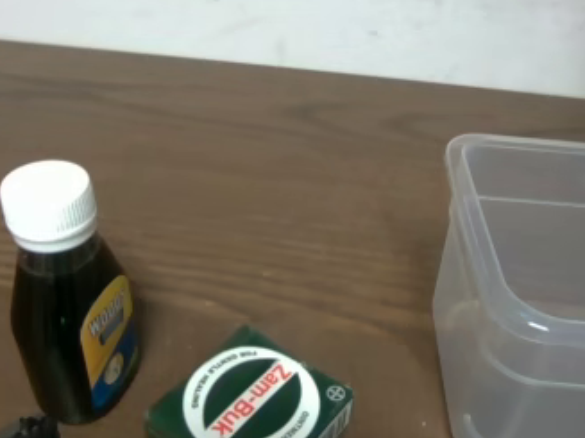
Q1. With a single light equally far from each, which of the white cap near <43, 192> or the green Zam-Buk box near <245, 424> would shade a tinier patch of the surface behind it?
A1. the white cap

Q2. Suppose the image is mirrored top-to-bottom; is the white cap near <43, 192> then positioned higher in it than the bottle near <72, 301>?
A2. no

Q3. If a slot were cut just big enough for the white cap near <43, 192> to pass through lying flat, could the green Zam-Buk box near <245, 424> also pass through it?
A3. no

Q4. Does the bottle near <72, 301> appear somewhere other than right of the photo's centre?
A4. yes

